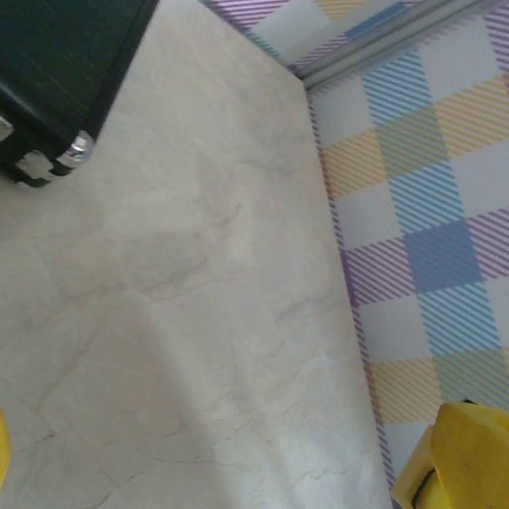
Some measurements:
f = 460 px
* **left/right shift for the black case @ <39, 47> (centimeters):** left by 9
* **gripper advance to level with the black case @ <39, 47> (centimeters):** 19
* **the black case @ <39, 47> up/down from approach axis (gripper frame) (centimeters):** up by 7
